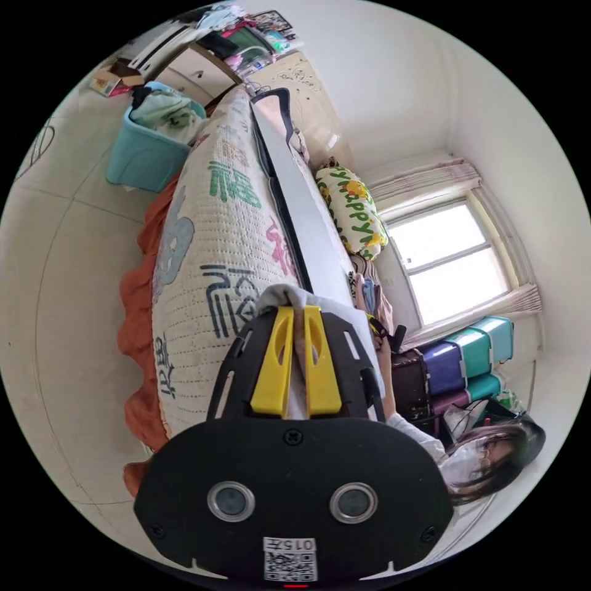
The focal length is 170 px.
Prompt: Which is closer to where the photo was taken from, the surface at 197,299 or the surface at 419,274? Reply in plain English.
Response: Pretty sure it's the surface at 197,299.

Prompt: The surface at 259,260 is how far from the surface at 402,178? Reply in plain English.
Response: roughly 2648 mm

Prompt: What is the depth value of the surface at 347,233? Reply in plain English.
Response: Roughly 1545 mm.

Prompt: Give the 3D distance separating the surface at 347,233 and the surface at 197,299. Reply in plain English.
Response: Estimated: 1641 mm.

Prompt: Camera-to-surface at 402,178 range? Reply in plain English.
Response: The camera is 1726 mm from the surface at 402,178.

